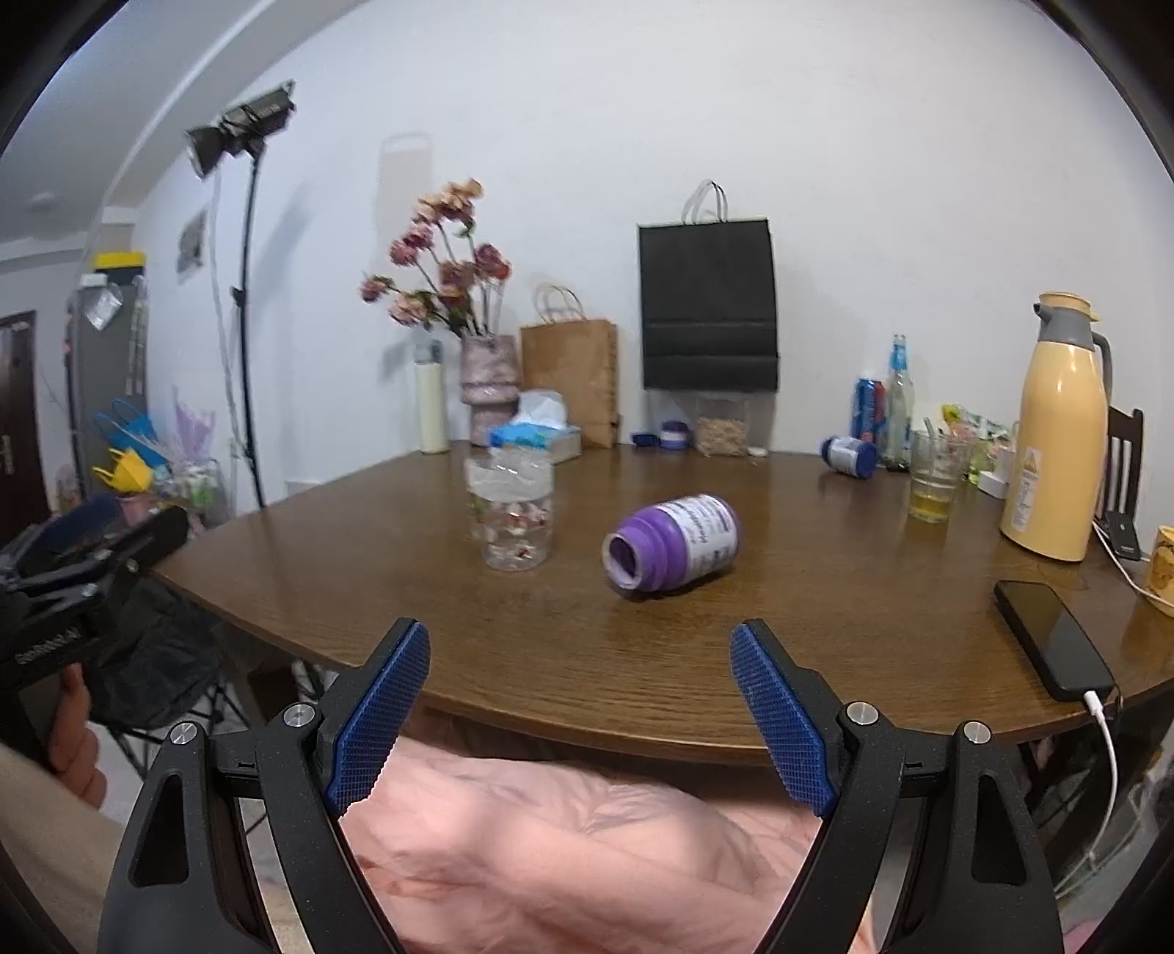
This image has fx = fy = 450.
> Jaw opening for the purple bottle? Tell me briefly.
Width-wise, the purple bottle comes in at 2.4 inches.
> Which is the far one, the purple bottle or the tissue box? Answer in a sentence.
As for the purple bottle and the tissue box, the farther away is the tissue box.
